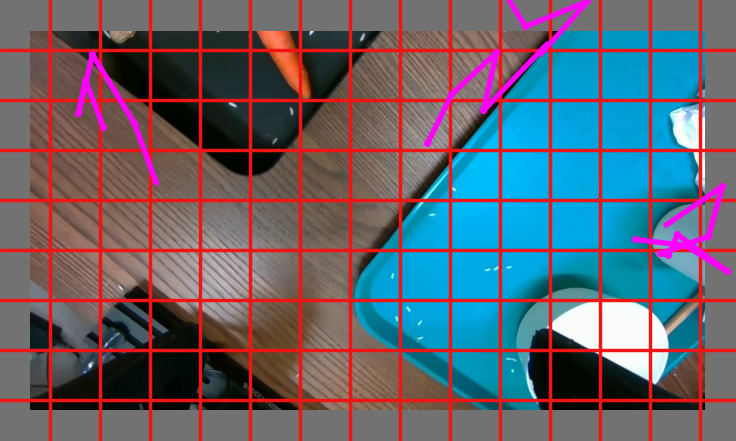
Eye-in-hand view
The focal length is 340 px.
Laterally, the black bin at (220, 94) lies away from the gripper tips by 11 cm to the left.
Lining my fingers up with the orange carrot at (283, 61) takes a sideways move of 6 cm to the left.
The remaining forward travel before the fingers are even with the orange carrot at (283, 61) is 20 cm.
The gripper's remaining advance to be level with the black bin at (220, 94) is 21 cm.
